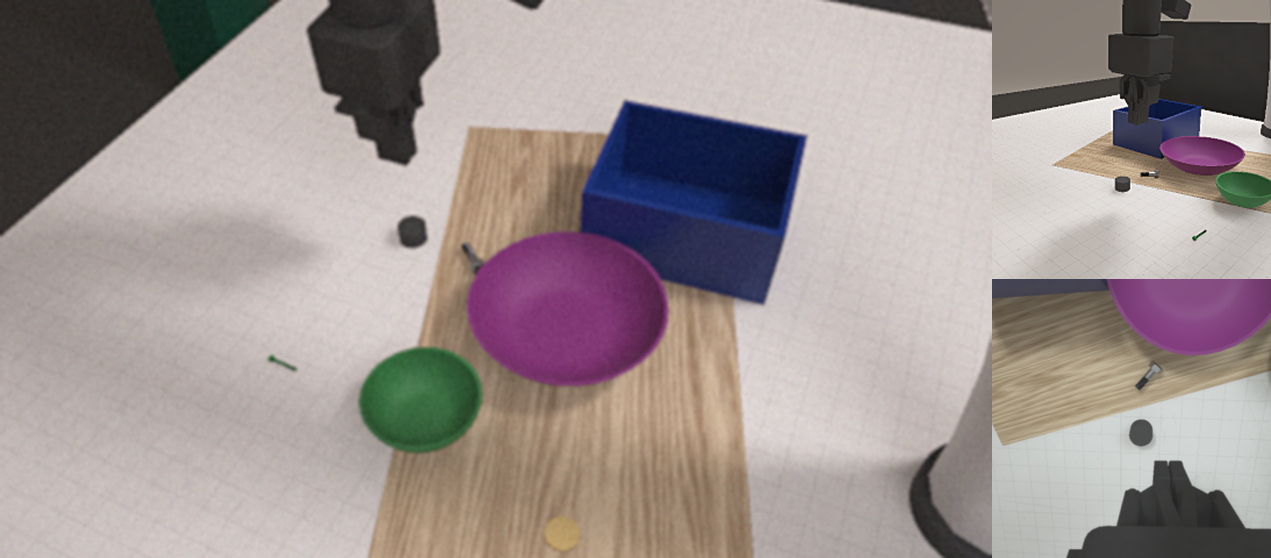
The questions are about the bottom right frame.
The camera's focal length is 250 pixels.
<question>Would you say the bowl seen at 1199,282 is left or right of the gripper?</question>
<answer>The bowl seen at 1199,282 lies to the gripper's right.</answer>
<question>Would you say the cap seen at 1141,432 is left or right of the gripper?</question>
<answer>The cap seen at 1141,432 lies to the gripper's left.</answer>
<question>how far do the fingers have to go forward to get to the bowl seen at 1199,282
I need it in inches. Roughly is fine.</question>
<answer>The forward distance from the fingertips along the gripper's pointing direction to the bowl seen at 1199,282 is 4 inches.</answer>
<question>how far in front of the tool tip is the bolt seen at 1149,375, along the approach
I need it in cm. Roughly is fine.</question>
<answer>The forward offset of the bolt seen at 1149,375 from the gripper's fingertips along the gripper's axis is 10 centimetres.</answer>
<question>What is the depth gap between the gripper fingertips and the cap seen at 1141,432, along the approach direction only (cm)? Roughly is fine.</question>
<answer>To be level with the cap seen at 1141,432, the gripper must still advance 9 centimetres.</answer>
